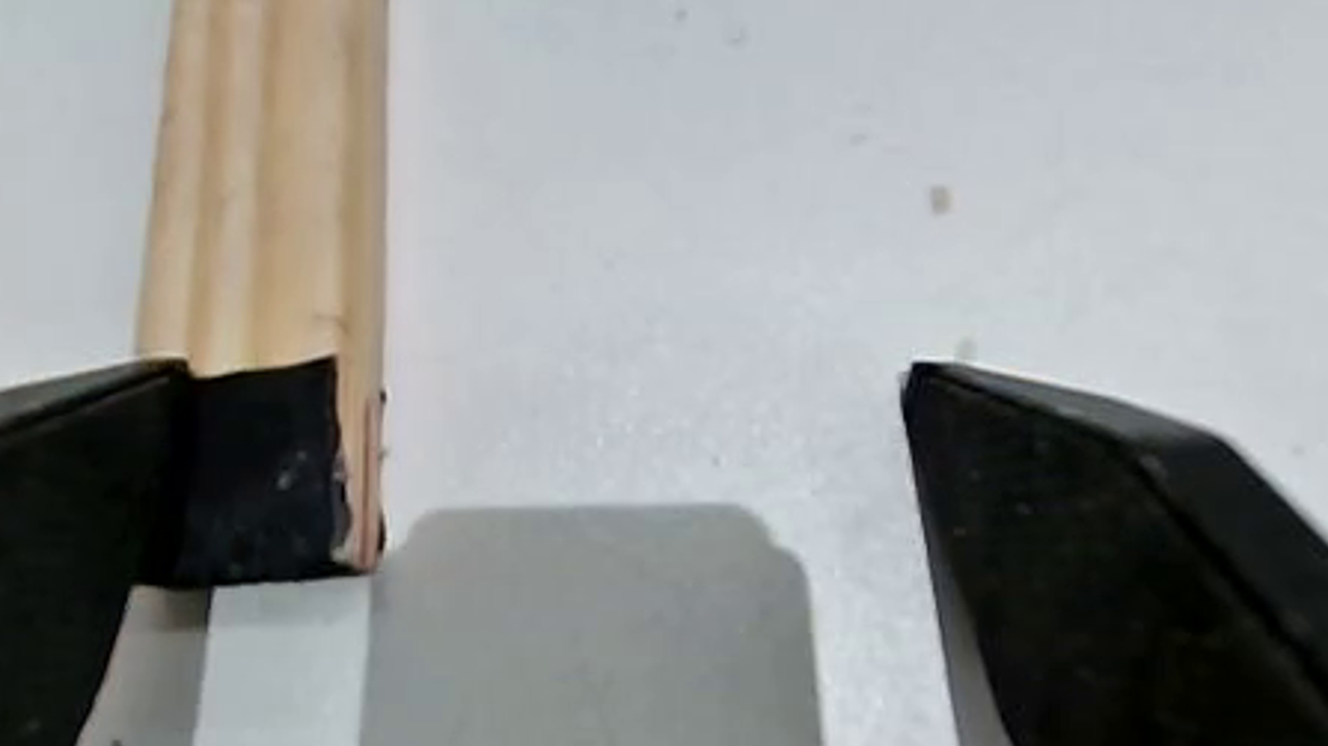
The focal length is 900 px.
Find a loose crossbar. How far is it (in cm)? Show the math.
Position in the image: (274, 40)
Opposite edges: (163, 95), (383, 97)
Apparent size = sqrt((383 - 163)^2 + (97 - 95)^2) = 220 px
True size ≈ 2.6 cm
Distance from the camera = focal length * true size / apparent size = 900 * 2.6 / 220 = 10.6 cm
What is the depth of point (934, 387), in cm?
8.9
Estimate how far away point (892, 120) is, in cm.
10.6
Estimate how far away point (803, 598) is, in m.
0.090
